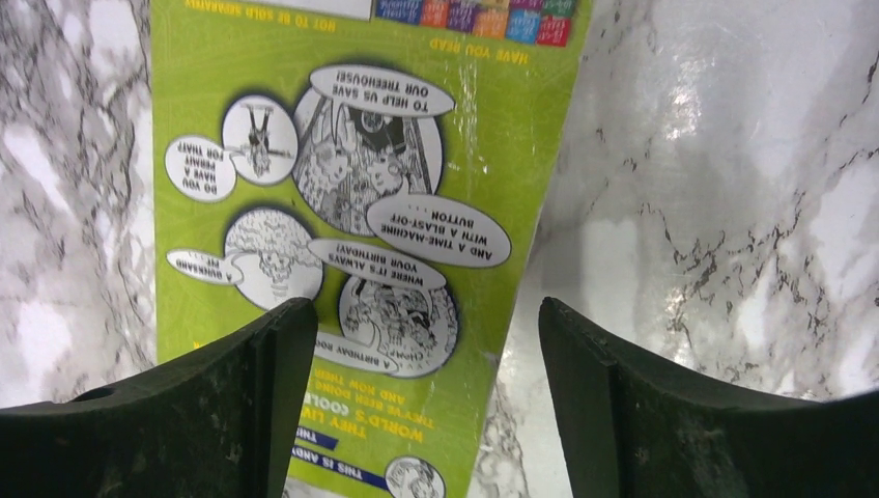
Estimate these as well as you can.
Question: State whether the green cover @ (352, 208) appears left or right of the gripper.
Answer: left

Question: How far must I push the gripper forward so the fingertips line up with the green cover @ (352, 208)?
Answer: around 0.017 metres

